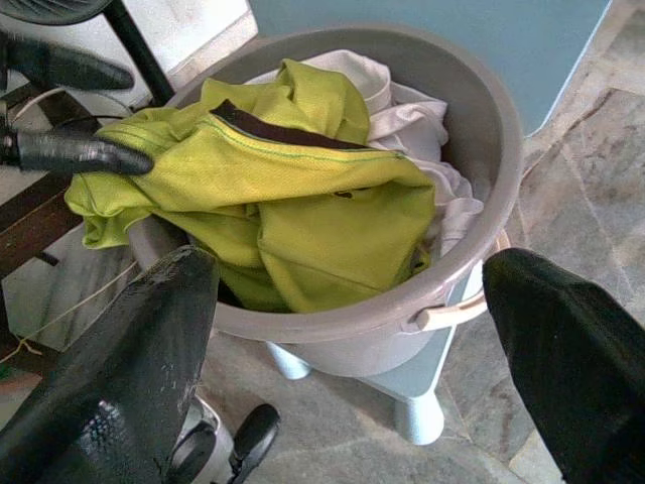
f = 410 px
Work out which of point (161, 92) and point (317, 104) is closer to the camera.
point (317, 104)
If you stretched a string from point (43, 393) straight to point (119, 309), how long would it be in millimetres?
17
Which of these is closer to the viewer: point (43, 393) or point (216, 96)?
point (43, 393)
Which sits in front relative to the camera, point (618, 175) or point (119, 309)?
point (119, 309)
